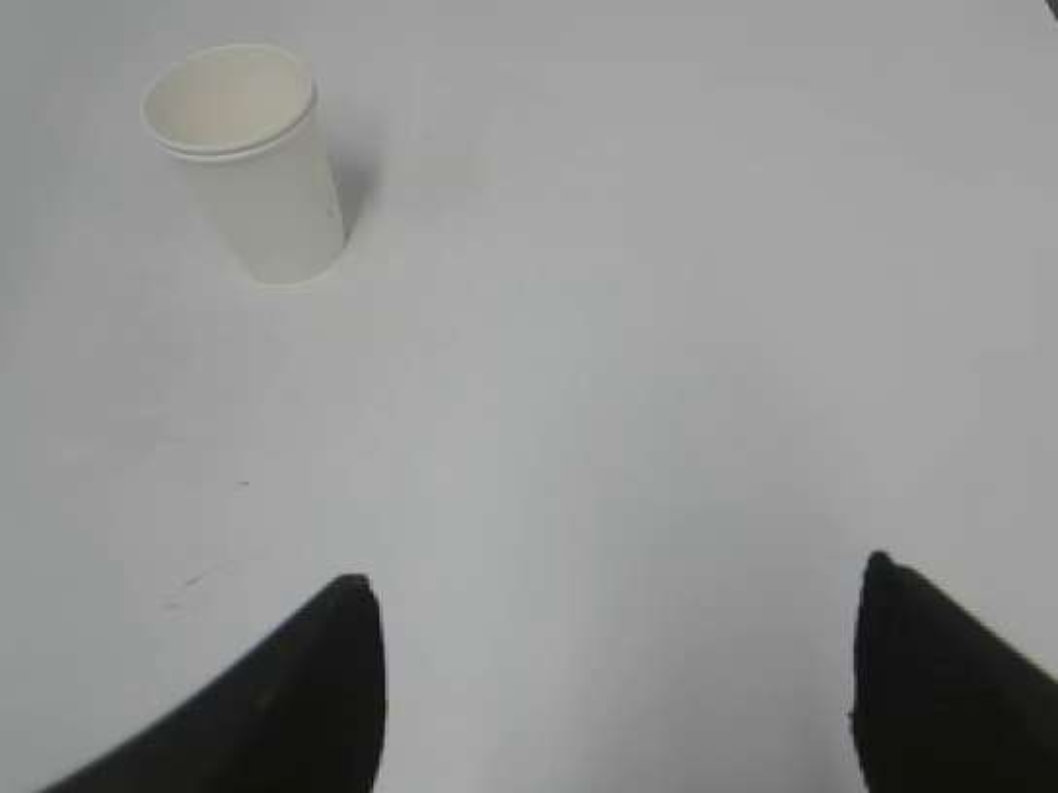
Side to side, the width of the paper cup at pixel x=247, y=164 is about 5.9 cm.
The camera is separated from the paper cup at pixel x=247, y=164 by 40.0 cm.
